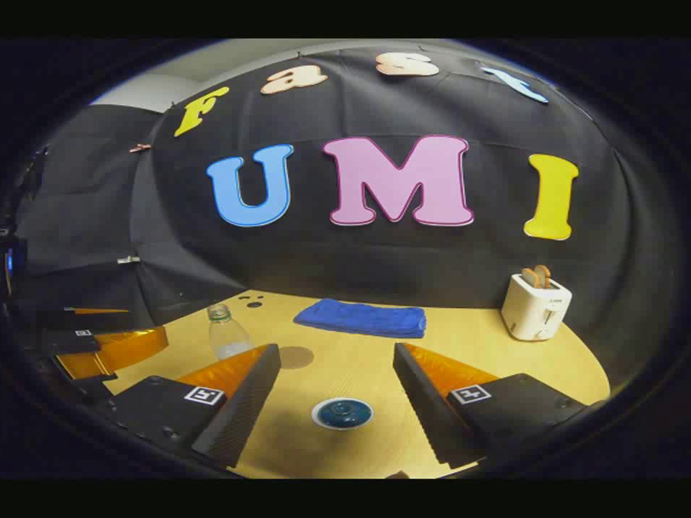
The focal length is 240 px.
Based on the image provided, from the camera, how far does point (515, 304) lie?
0.515 meters

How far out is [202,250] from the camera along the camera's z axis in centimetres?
82.3

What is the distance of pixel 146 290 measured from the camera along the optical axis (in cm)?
71.9

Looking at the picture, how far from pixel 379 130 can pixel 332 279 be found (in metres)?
0.533

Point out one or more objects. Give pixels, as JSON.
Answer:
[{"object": "lidded teacup", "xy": [342, 414]}]

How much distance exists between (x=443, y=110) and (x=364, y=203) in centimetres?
39.6

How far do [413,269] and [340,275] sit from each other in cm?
22.9

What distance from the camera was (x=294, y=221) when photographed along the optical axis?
0.686 m

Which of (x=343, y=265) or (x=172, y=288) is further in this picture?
(x=172, y=288)

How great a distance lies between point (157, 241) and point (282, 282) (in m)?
0.620

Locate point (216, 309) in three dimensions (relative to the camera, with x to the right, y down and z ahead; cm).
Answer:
(-17.4, 7.6, 27.0)

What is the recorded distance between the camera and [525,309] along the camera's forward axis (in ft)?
1.467

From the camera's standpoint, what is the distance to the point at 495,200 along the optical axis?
0.514 meters

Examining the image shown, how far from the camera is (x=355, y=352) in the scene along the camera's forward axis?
1.646 feet

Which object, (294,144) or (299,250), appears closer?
(294,144)

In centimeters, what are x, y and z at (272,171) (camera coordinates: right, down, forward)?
(-22.3, -30.8, 64.0)

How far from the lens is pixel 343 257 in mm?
693
